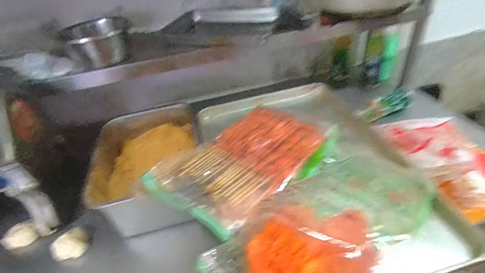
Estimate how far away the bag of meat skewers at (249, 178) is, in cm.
63.3
